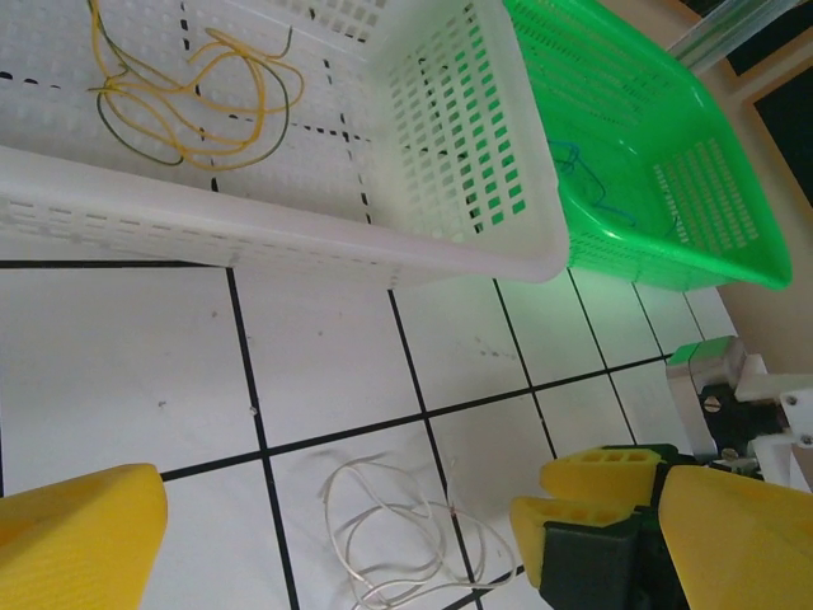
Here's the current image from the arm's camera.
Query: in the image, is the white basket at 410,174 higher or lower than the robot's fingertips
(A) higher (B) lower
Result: A
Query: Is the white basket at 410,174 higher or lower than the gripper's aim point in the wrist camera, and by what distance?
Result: Up 0.2 centimetres
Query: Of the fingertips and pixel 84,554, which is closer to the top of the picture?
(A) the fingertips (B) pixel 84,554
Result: A
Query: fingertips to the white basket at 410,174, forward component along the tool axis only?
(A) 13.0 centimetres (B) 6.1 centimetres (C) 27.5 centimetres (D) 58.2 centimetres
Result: C
